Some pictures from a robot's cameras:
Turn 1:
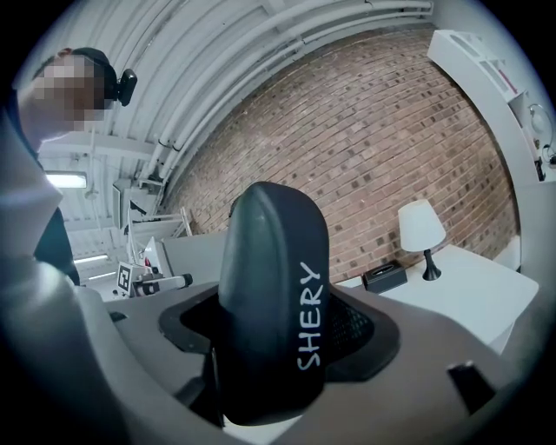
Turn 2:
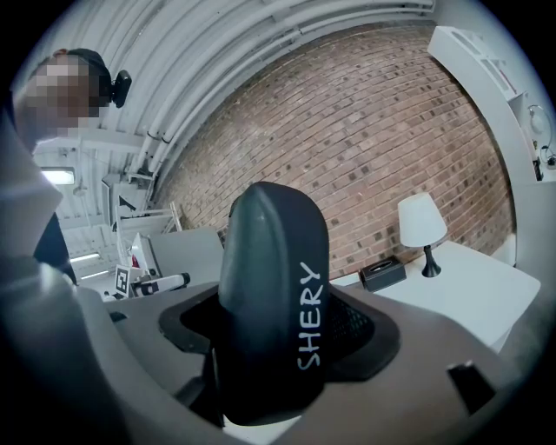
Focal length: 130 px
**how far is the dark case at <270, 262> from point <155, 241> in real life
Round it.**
34 in

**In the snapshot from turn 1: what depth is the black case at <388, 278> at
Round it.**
20 in

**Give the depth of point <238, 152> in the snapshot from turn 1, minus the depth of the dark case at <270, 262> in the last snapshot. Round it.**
38 in

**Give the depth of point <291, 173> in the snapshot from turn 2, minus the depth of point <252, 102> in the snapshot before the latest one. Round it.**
-7 in

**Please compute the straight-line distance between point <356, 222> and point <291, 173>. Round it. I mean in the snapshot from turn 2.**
19 in

